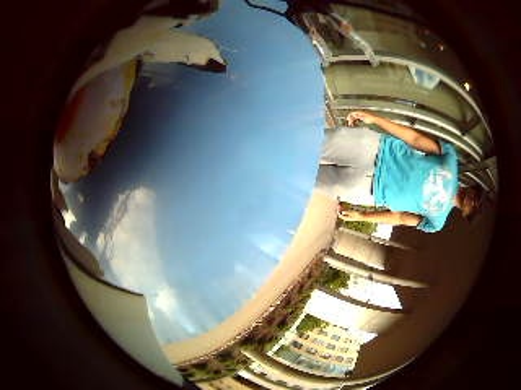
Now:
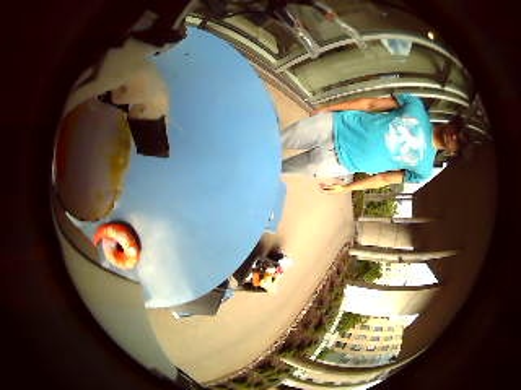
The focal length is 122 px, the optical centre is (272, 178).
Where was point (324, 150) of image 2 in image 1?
[362, 173]
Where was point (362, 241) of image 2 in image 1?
[337, 249]
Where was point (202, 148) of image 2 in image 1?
[222, 145]
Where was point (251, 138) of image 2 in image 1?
[298, 140]
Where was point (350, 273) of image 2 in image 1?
[320, 279]
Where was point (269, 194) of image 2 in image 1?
[294, 220]
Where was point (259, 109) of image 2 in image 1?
[313, 98]
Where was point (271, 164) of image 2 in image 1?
[306, 181]
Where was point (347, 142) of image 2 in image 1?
[390, 174]
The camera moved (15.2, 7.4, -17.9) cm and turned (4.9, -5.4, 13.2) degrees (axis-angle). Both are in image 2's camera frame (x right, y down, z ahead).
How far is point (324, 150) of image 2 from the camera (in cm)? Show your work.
Same point in image 1: (362, 173)
Lens distortion: too large to triangulate
Estimated depth ~ 63.0 cm
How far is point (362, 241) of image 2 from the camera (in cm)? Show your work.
Same point in image 1: (337, 249)
Lens distortion: too large to triangulate
Estimated depth ~ 565.2 cm
